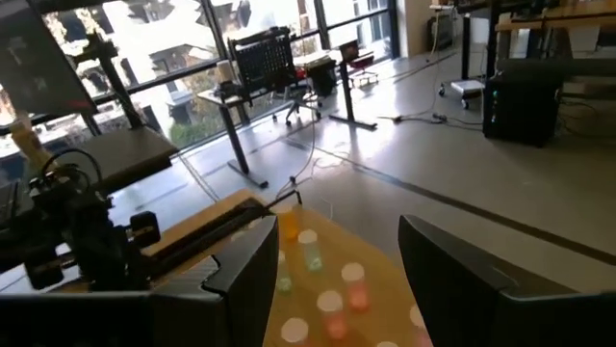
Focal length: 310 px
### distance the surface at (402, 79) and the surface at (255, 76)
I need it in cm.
280.4 centimetres

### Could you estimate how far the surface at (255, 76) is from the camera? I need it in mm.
2341 millimetres

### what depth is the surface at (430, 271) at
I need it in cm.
8.4 centimetres

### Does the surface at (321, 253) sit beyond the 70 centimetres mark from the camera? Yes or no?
no

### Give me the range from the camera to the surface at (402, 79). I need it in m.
4.473 metres

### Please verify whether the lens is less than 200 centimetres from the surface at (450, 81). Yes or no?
no

